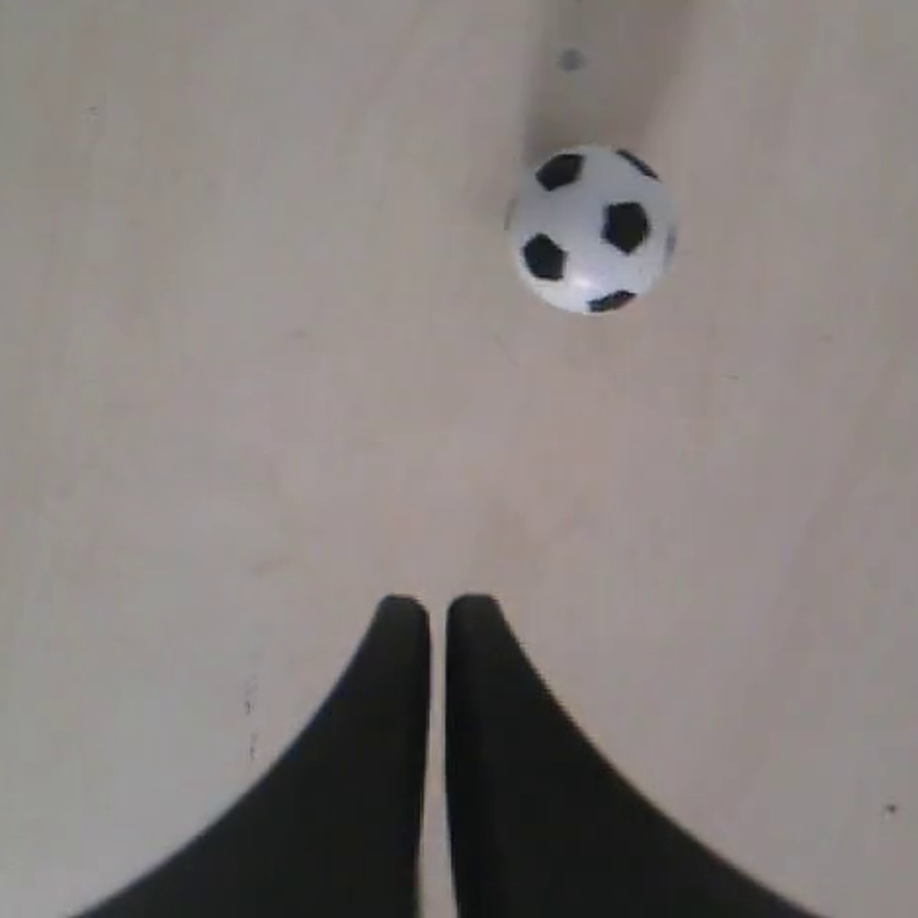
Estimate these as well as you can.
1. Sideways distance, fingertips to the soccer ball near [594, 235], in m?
Right by 0.029 meters
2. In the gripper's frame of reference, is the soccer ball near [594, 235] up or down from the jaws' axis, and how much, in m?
Up by 0.038 meters
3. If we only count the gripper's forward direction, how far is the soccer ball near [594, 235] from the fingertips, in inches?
Approximately 3.3 inches
